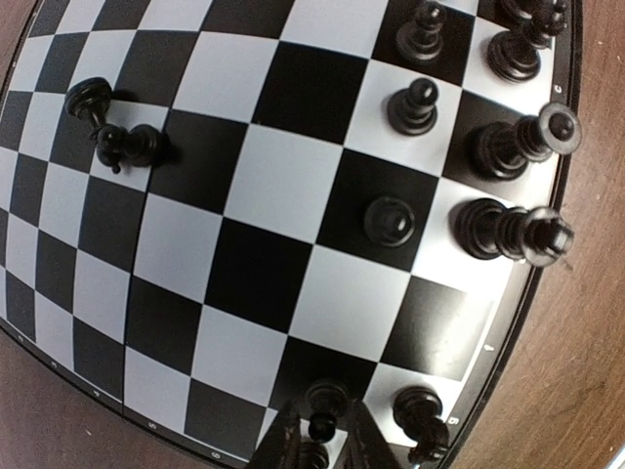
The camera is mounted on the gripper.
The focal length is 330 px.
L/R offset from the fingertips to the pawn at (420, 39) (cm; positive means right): 2.9
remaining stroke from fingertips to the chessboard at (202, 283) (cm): 2.9
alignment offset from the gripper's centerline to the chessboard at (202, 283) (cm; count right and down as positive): [-4.2, -3.0]
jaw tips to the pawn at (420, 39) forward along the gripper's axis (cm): 3.9
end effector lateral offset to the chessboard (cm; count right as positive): -4.2
